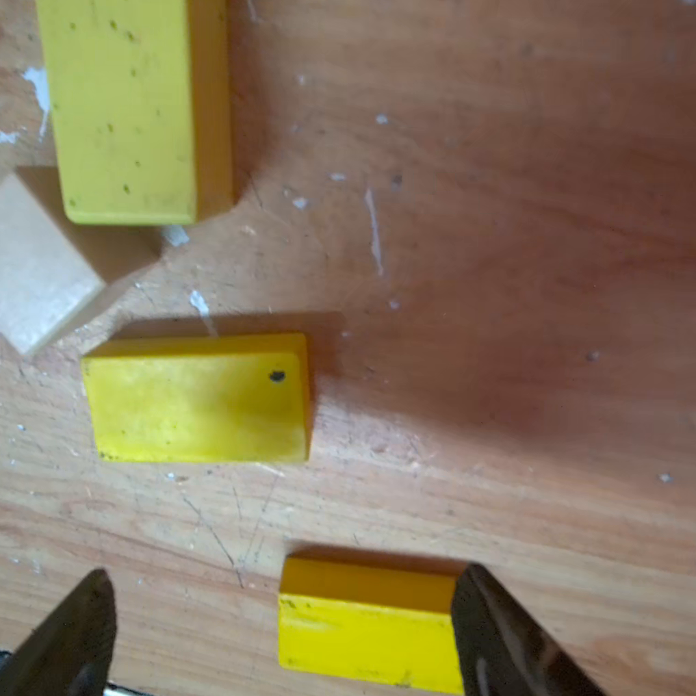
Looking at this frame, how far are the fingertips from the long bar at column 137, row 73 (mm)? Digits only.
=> 101
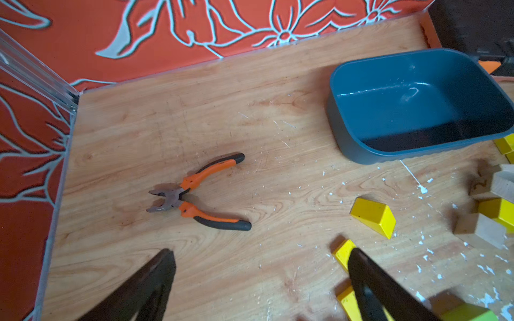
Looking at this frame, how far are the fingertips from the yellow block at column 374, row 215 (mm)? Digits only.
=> 216
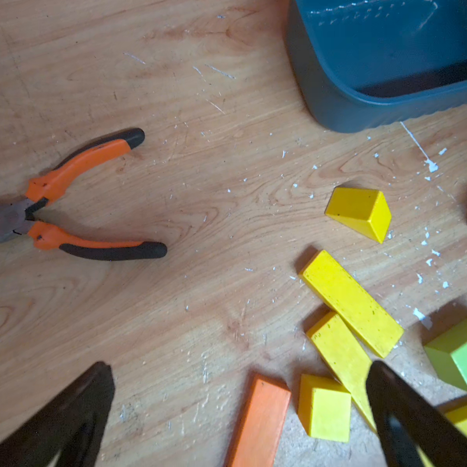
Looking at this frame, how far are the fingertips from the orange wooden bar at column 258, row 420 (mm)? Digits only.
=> 135
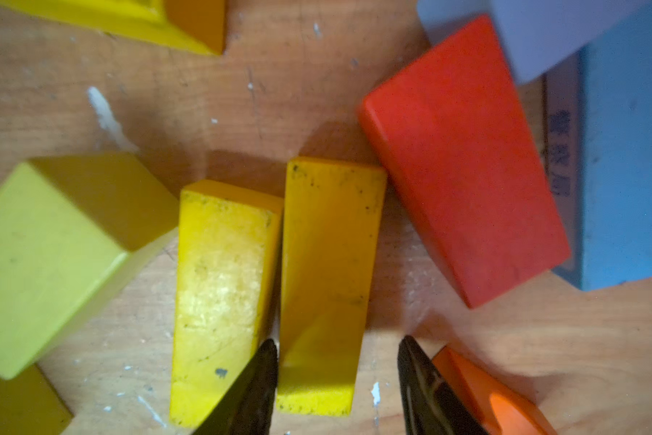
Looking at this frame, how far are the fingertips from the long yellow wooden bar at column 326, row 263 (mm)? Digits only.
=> 39
